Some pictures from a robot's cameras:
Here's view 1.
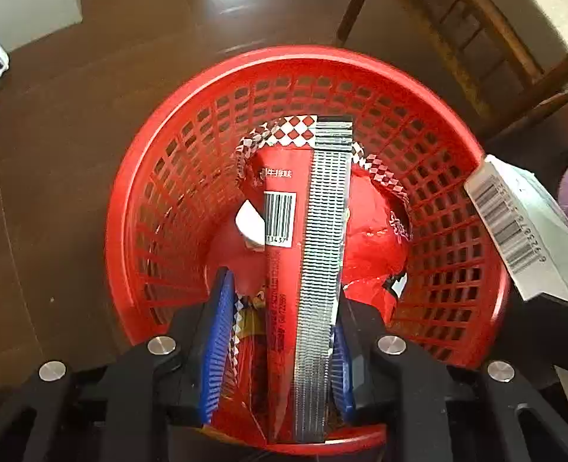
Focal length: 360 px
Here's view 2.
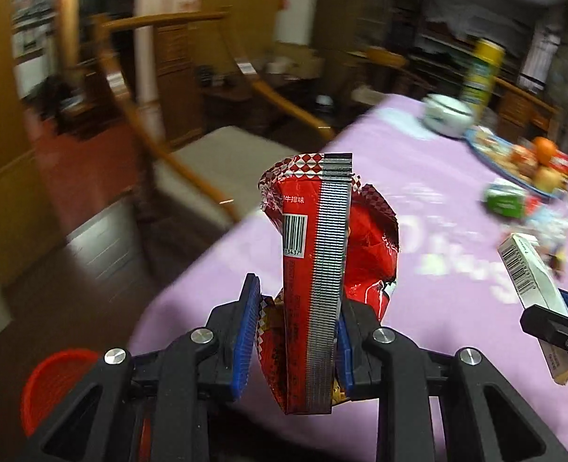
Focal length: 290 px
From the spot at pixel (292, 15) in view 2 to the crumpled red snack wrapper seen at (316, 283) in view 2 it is 107 inches.
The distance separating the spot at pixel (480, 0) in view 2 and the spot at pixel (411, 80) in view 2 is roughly 135 inches.
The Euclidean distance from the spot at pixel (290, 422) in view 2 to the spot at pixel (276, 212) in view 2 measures 7 inches.
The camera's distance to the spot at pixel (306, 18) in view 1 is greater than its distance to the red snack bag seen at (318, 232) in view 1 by 32 inches.
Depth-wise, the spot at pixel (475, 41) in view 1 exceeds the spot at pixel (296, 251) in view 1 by 18 inches.
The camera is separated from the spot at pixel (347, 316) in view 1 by 4 inches.
